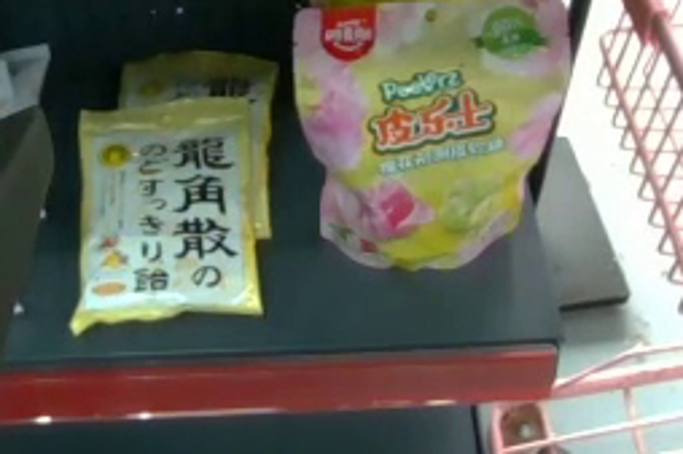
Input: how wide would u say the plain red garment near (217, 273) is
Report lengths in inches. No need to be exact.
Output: Plain red garment not visible
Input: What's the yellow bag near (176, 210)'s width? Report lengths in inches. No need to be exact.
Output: 5 in
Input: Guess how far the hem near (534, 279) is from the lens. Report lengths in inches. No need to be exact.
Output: Hem not visible
